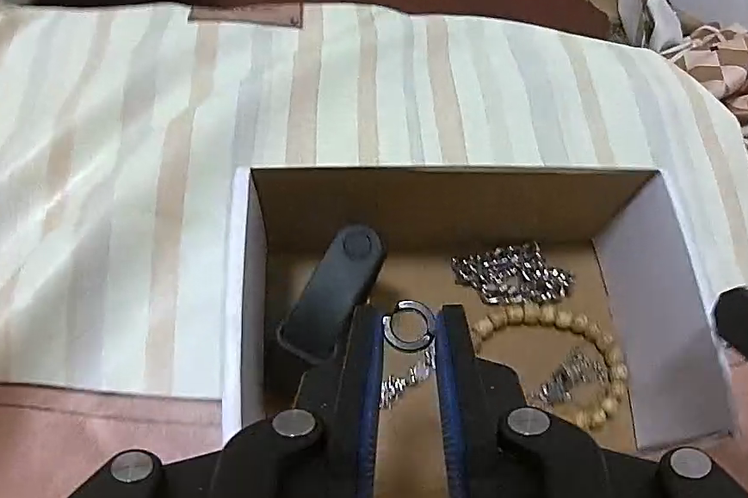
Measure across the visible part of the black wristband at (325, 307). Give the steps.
Actual span ≈ 5.4 cm
Opposite edges: (295, 356), (374, 231)
Span in pixels = √((374 − 295)² + (356 − 231)²) = 148 px
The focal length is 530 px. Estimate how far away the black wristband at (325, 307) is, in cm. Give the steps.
Distance = focal length × actual span / span in pixels = 530 × 5.4 / 148 = 19.3 cm
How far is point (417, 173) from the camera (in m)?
0.195
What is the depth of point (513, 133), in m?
0.300
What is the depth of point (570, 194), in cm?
22.1
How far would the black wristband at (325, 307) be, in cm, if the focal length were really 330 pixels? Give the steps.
Distance = focal length × actual span / span in pixels = 330 × 5.4 / 148 = 12.0 cm
